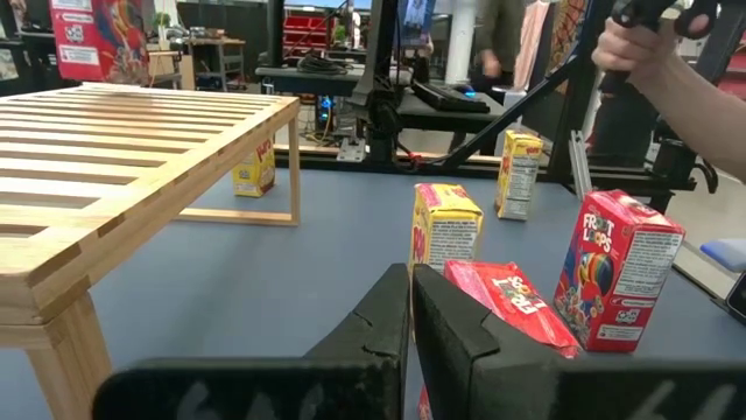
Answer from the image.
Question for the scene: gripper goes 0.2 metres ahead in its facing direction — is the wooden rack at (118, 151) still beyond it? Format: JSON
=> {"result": false}
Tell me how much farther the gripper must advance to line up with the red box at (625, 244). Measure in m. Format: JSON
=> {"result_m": 0.166}
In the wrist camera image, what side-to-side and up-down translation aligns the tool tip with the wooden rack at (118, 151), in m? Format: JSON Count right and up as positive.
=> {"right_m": -0.159, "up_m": 0.016}
